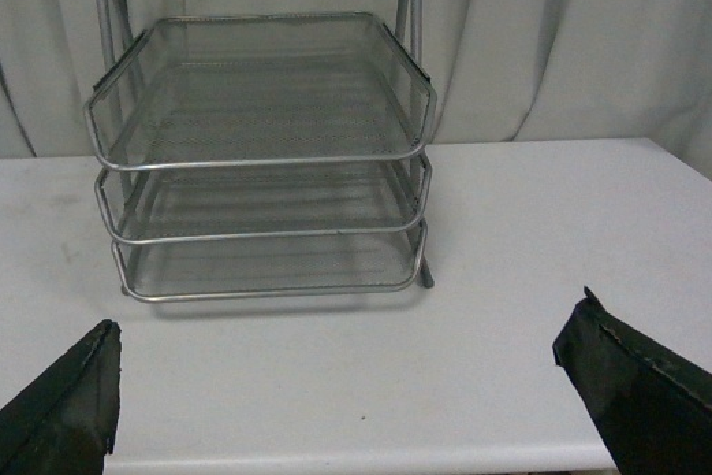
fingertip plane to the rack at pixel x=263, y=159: 27.6 cm
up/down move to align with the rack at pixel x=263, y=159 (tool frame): 10.1 cm down
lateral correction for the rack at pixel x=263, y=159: left
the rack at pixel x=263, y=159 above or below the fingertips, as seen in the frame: above
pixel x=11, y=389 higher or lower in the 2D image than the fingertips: lower
